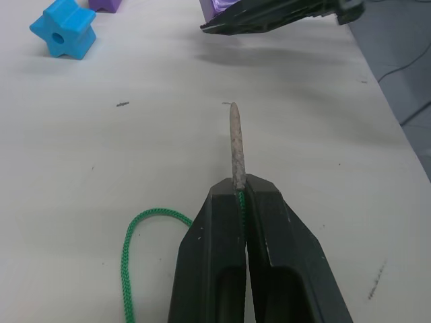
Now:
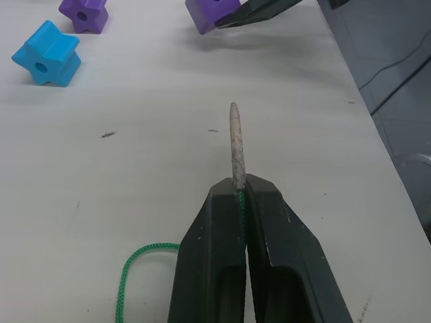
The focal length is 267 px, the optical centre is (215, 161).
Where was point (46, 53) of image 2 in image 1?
[63, 23]
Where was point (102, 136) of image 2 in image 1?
[117, 105]
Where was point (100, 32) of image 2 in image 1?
[114, 11]
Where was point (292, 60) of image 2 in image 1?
[304, 44]
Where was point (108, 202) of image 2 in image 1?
[121, 165]
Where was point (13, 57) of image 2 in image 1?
[31, 26]
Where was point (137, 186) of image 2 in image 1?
[149, 151]
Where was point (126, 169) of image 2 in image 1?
[140, 136]
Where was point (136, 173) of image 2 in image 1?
[149, 140]
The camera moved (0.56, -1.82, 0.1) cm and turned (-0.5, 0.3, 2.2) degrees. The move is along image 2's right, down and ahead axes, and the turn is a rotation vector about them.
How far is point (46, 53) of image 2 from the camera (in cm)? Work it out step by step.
In image 1: (63, 23)
Lens distortion: small
Corrected for the turn = (63, 23) rotated by (0.5, -0.3, -2.2) degrees = (55, 26)
Shift in y = 26 − 53 = -27 px
Pixels from centre = 26 − 161 = -135 px
Depth = (focal length × move down − pixels from centre × move ahead) ÷ shift = (267 × (-1.82) − (-135) × 0.1) ÷ (-27) = (-485.94 − (-13.5)) ÷ (-27) = -472.44 ÷ (-27) = 17.5 cm
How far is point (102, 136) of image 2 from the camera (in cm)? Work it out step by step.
In image 1: (117, 105)
Lens distortion: small
Corrected for the turn = (117, 105) rotated by (0.5, -0.3, -2.2) degrees = (113, 106)
Shift in y = 106 − 136 = -30 px
Pixels from centre = 106 − 161 = -55 px
Depth = (focal length × move down − pixels from centre × move ahead) ÷ shift = (267 × (-1.82) − (-55) × 0.1) ÷ (-30) = (-485.94 − (-5.5)) ÷ (-30) = -480.44 ÷ (-30) = 16.0 cm
